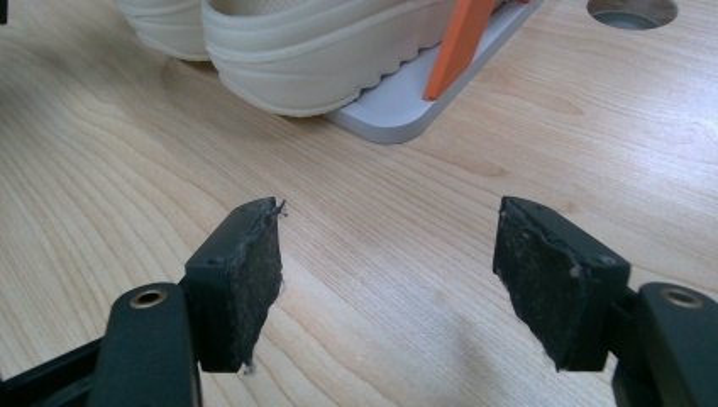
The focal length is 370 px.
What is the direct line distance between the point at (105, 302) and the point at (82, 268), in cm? Approx. 2.7 cm.
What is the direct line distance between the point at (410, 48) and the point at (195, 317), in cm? Approx. 18.3 cm.
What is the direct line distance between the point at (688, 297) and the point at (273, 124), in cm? Approx. 19.8 cm.
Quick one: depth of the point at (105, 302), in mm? Approx. 166 mm.
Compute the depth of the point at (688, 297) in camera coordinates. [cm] Approx. 6.4 cm.
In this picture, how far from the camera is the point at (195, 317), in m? Approx. 0.067 m.
